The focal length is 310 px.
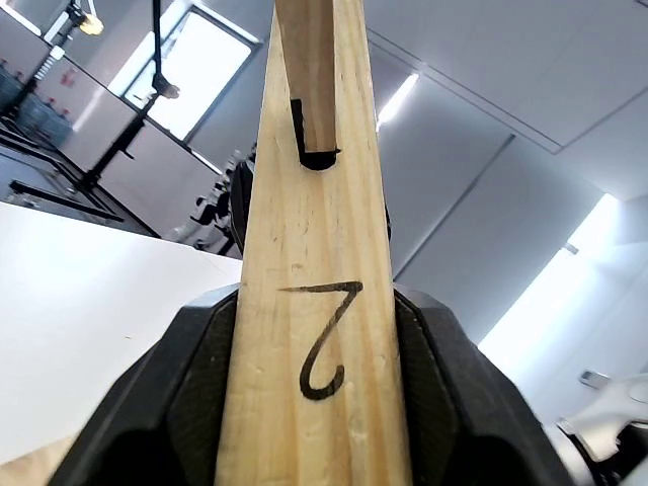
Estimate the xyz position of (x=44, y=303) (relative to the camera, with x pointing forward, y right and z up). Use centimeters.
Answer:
(32.3, -29.5, -4.0)

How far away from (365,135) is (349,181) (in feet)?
0.07

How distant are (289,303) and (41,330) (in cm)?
33.7

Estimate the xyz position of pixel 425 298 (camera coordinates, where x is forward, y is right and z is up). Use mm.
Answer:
(85, 28, -9)

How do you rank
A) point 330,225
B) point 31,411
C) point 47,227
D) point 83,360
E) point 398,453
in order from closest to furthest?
point 398,453, point 330,225, point 31,411, point 83,360, point 47,227

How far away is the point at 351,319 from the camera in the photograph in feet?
0.26

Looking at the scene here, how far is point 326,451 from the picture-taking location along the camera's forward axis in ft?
0.22

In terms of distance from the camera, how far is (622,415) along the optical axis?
25.0 cm

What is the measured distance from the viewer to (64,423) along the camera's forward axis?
23.1cm

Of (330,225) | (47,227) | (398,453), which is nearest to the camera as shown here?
(398,453)

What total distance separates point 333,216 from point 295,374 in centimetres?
4.6

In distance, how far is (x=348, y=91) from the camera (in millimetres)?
110

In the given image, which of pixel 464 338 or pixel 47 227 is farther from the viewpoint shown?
pixel 47 227

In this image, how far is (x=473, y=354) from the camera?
62 mm

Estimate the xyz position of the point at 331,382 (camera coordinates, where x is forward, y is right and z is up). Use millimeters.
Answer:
(72, 2, -28)

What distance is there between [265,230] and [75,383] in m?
0.29

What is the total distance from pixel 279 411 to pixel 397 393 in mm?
27

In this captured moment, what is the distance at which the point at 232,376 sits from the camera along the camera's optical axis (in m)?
0.07

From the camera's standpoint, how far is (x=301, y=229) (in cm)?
9.2

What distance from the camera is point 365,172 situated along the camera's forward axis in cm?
9.8

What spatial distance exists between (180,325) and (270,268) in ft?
0.09

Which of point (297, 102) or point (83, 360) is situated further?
point (83, 360)

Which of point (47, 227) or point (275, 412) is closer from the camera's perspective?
point (275, 412)
